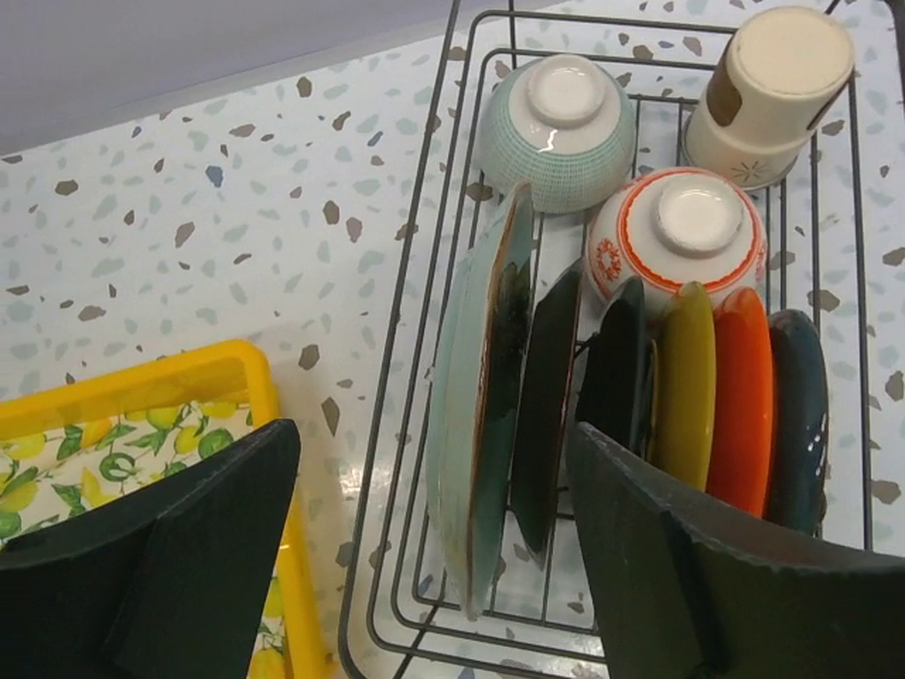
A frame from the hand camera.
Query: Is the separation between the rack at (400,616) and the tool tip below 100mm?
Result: No
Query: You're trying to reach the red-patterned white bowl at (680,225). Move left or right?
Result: Right
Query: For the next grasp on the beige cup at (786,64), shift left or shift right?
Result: Right
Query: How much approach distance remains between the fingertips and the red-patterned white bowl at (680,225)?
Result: 17.4cm
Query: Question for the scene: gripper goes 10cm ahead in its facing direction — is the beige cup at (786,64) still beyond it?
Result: Yes
